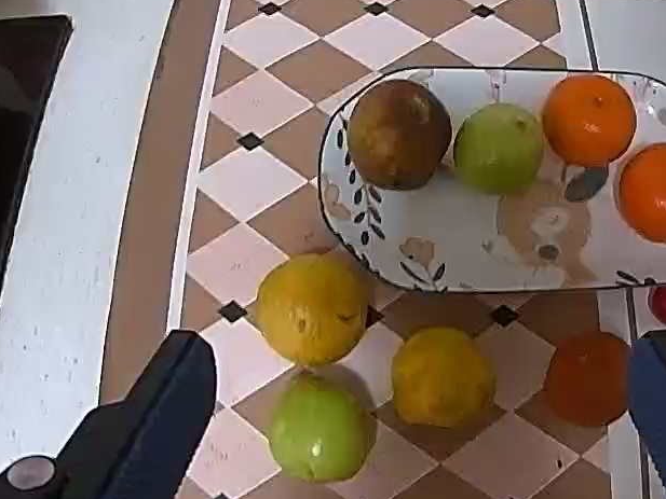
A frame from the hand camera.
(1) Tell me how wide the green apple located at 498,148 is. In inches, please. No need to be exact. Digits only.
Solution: 2
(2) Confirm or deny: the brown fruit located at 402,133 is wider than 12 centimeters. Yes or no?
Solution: No.
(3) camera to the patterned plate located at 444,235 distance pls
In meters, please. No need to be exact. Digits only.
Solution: 0.41
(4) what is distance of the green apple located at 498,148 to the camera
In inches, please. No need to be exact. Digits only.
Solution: 15
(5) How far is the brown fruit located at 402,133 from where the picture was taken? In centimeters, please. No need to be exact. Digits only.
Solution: 38
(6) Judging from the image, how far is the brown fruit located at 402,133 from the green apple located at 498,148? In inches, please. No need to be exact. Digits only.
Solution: 2
